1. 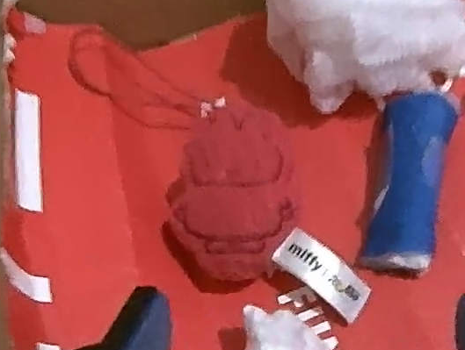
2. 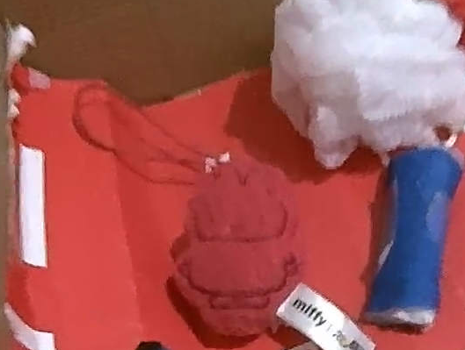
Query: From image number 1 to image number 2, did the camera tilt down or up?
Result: up
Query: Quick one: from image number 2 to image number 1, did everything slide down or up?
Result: up
